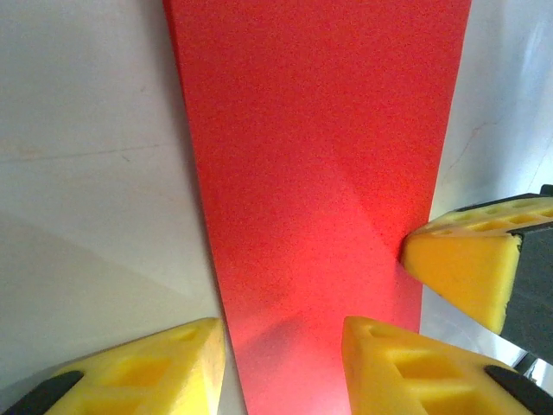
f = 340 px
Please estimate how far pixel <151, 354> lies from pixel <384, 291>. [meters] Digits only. 0.102
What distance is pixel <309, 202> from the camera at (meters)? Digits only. 0.099
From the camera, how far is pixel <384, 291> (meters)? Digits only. 0.143
